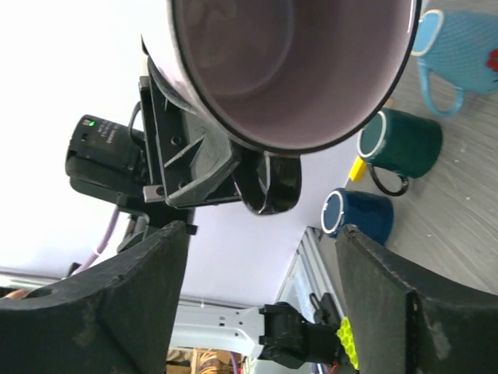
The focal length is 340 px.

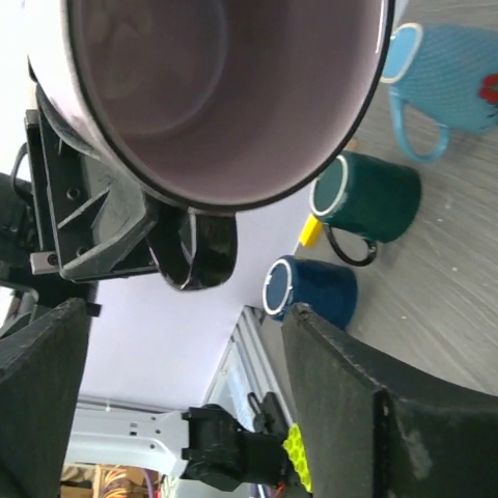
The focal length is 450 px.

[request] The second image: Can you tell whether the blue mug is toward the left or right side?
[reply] right
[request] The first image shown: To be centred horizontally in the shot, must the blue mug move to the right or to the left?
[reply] left
